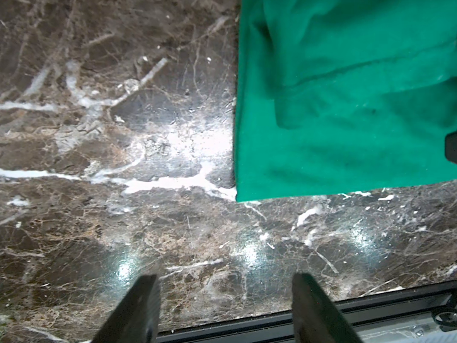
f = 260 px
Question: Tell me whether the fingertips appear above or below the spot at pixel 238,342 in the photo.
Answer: above

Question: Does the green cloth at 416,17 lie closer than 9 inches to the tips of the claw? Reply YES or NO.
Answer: YES

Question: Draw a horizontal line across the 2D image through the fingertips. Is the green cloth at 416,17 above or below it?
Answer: above

